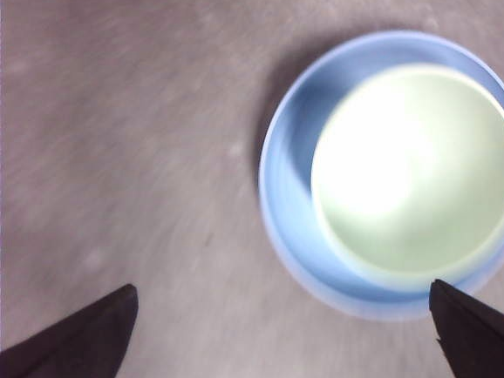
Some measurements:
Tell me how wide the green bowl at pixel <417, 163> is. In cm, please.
13.5 cm
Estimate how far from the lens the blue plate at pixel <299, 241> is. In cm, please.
28.6 cm
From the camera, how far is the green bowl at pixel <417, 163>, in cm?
29.8 cm
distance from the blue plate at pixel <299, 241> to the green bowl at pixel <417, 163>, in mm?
107 mm
